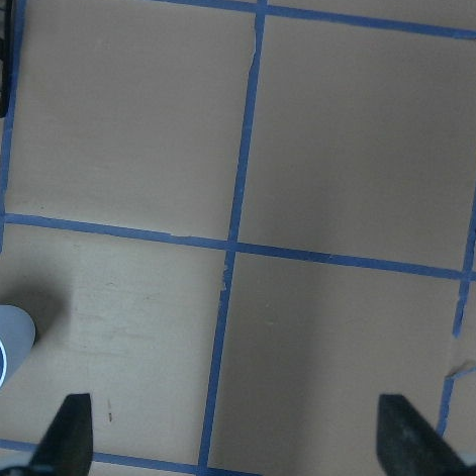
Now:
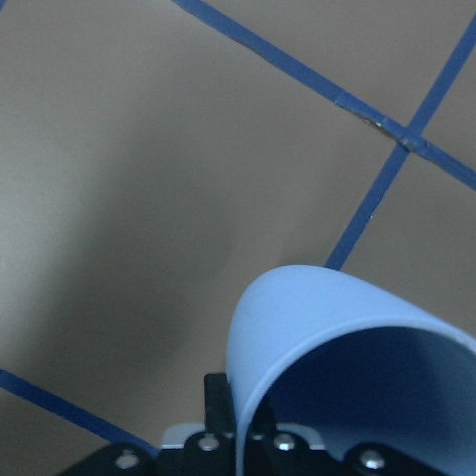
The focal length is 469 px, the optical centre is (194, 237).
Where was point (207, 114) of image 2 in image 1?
[386, 74]
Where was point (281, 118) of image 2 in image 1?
[427, 58]
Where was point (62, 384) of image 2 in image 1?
[365, 249]
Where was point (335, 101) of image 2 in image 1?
[453, 36]
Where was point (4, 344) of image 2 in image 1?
[326, 239]
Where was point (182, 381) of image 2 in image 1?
[429, 223]
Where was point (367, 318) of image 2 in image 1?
out of view
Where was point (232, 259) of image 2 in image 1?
[431, 146]
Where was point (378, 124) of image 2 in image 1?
out of view
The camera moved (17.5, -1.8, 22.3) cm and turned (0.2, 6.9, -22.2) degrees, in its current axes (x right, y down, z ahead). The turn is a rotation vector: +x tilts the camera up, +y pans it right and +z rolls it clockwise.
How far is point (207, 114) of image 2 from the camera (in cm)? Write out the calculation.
In image 1: (386, 74)
Lens distortion: small
Without the rotation = (386, 74) rotated by (-0.2, -6.9, 22.2) degrees = (368, 153)
Shift in x = 368 − 207 = 161 px
Pixels from centre = 368 − 194 = 174 px
Depth = (focal length × move right − pixels from centre × move ahead) ÷ shift = (469 × 17.5 − 174 × 22.3) ÷ 161 = (8207.5 − 3880.2) ÷ 161 = 4327.3 ÷ 161 = 26.9 cm
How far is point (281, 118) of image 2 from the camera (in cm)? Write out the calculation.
In image 1: (427, 58)
Lens distortion: small
Without the rotation = (427, 58) rotated by (-0.2, -6.9, 22.2) degrees = (407, 155)
Shift in x = 407 − 281 = 126 px
Pixels from centre = 407 − 194 = 213 px
Depth = (focal length × move right − pixels from centre × move ahead) ÷ shift = (469 × 17.5 − 213 × 22.3) ÷ 126 = (8207.5 − 4749.9) ÷ 126 = 3457.6 ÷ 126 = 27.4 cm
